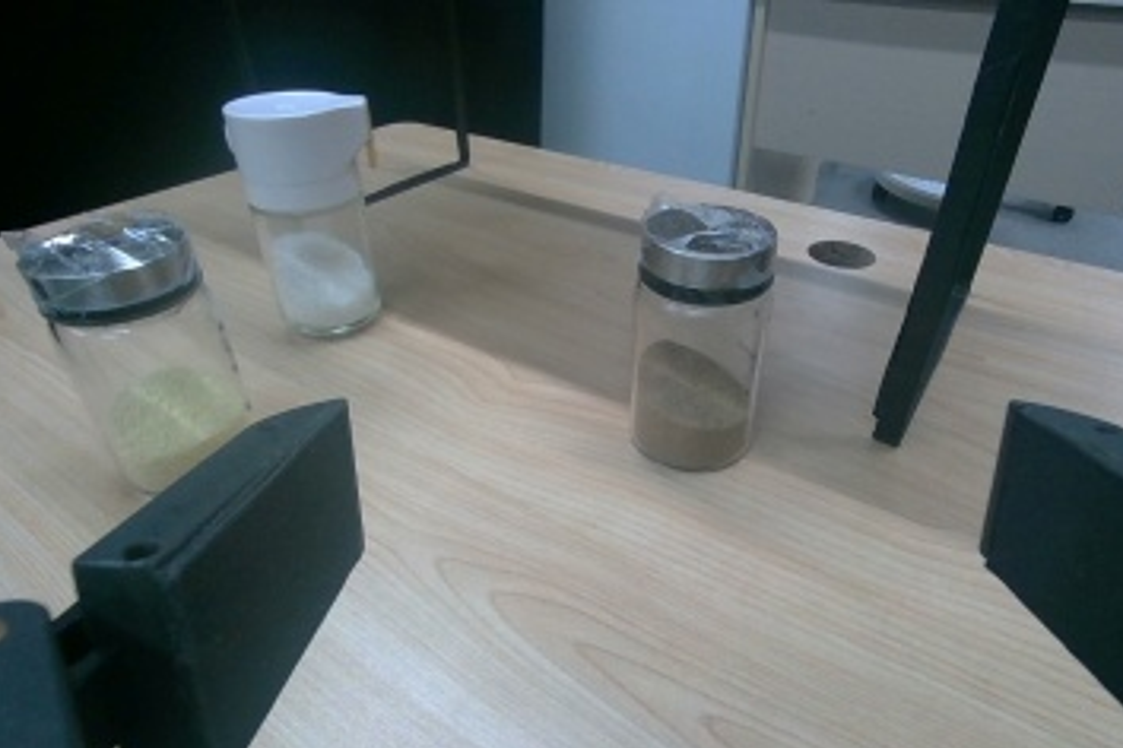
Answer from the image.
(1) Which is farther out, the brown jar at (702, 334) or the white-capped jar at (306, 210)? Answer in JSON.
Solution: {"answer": "white-capped jar"}
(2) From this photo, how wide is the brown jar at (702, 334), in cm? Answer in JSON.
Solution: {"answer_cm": 5.8}
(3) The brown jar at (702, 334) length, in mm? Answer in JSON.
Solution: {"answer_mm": 126}
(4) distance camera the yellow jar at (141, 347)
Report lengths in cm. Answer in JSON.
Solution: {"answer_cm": 28.5}
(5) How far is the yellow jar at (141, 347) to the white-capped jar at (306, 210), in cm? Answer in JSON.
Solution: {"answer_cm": 14.6}
